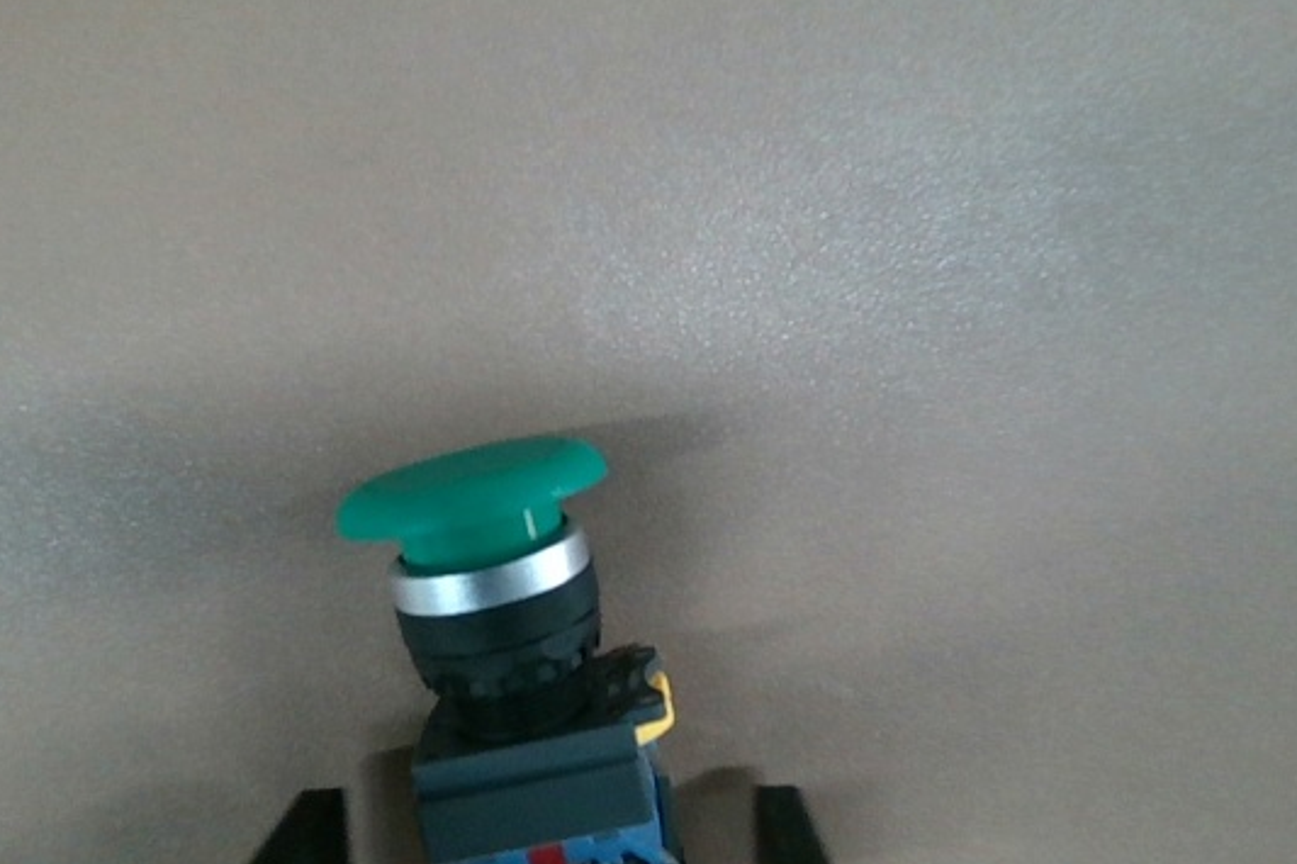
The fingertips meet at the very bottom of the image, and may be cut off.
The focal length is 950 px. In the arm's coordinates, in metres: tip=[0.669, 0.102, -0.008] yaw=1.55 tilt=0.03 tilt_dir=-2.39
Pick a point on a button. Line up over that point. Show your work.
Button: at (534, 724)
Where the gripper would land: (549, 823)
Error right in the image ≈ 0.000 m
Error up in the image ≈ 0.030 m
Image right, in the arm's axes = (cos(yaw), sin(yaw)) = (cos(1.55), sin(1.55)) = (0.021, 1.000)
Image up, in the arm's axes = (-sin(yaw), cos(yaw)) = (-1.000, 0.021)
Move = error right × image right + error up × image up = 0.000 × (0.021, 1.000) + 0.030 × (-1.000, 0.021) = (-0.030, 0.001) m
New position = tip + move = (0.669, 0.102) + (-0.030, 0.001) = (0.639, 0.103) m
Distance to move = √((-0.030)² + 0.001²) = 0.030 m
Lined up already (within 0.02 m)? 0.030 ≥ 0.02, so no
